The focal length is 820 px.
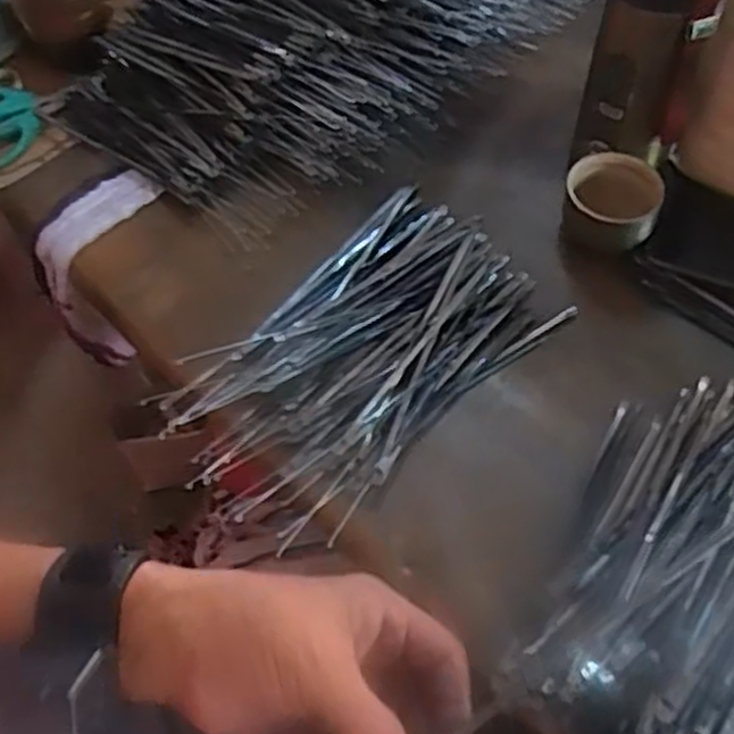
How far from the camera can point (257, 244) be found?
60.0 centimetres

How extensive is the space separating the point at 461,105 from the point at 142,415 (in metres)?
0.593

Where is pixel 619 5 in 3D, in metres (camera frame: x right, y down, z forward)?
(0.156, -0.224, 0.485)

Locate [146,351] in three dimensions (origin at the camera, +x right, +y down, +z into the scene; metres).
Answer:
(-0.156, -0.013, 0.575)

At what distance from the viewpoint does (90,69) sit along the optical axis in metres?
0.692

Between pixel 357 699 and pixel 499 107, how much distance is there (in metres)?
0.501

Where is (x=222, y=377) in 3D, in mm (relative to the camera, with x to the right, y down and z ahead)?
(-95, 5, 536)

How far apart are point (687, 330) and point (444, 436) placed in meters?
0.178

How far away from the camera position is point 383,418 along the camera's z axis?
0.507m

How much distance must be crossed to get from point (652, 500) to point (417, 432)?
13.9 cm

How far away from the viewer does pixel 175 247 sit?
1.996 ft

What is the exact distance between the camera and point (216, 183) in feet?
2.000

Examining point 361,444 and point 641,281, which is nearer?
point 361,444

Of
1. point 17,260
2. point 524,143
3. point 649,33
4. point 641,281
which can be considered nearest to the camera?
point 649,33

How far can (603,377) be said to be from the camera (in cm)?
53.5

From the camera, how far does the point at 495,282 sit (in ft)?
1.838

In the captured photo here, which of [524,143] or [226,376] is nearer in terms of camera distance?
[226,376]

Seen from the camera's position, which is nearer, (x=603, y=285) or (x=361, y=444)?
(x=361, y=444)

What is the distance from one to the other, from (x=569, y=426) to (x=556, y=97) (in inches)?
12.02

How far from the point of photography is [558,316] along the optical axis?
21.95 inches

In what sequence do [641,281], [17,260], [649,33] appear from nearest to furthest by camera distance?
[649,33], [641,281], [17,260]

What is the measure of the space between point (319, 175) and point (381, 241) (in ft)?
0.237

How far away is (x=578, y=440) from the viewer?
51.6 cm
